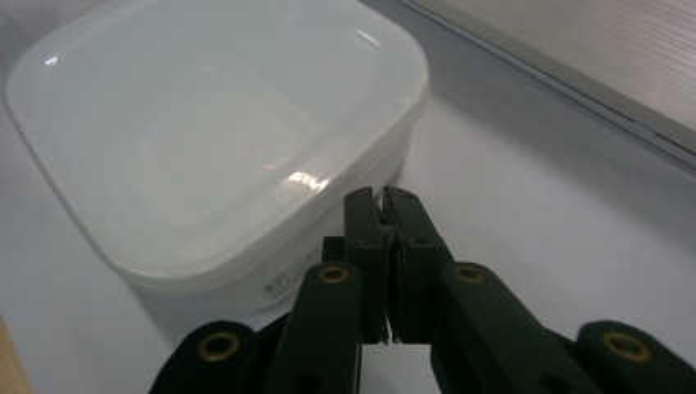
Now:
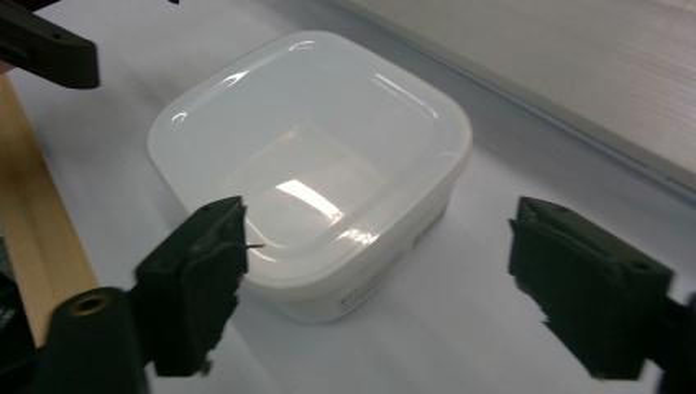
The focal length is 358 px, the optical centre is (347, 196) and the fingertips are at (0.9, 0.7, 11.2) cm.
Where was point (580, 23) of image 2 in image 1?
out of view
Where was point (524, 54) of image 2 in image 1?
out of view
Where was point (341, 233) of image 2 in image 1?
[262, 198]
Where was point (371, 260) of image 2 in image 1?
[297, 233]
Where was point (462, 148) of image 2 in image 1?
[415, 92]
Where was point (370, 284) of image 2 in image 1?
[304, 265]
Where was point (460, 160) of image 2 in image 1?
[413, 105]
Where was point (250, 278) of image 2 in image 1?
[125, 267]
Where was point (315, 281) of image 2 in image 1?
[212, 268]
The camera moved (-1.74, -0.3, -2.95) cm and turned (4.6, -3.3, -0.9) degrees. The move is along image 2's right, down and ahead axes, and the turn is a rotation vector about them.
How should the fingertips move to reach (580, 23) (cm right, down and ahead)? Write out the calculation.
Match in image 1: out of view, so can't triangulate
Estimated depth ~ 24.7 cm
Right of the camera ~ 16.3 cm
Down from the camera ~ -12.1 cm
Offset = (right, down, depth) - fingertips = (16.3, -12.1, 24.7) - (0.9, 0.7, 11.2) = (15.4, -12.8, 13.5) cm
Between the fingers? no
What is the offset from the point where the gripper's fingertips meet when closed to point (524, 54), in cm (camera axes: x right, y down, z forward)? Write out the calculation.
Match in image 1: out of view, so can't triangulate
Estimated depth ~ 23.6 cm
Right of the camera = (x - centre x) * depth / focal length = (524 - 347) * 23.6 / 358 = 11.7 cm
Down from the camera = (y - centre y) * depth / focal length = (54 - 196) * 23.6 / 358 = -9.4 cm
Offset = (right, down, depth) - fingertips = (11.7, -9.4, 23.6) - (0.9, 0.7, 11.2) = (10.8, -10.1, 12.4) cm
Between the fingers? no
